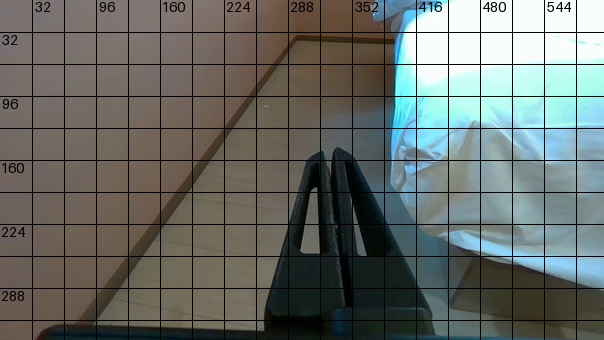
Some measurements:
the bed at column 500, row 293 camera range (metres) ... 0.692
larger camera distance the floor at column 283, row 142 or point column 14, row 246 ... floor at column 283, row 142
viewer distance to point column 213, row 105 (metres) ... 1.284
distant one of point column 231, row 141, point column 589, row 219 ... point column 231, row 141
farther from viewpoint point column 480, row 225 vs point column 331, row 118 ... point column 331, row 118
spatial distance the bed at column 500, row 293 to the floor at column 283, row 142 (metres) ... 0.975
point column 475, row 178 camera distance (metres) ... 0.476
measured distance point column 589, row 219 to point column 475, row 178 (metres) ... 0.180
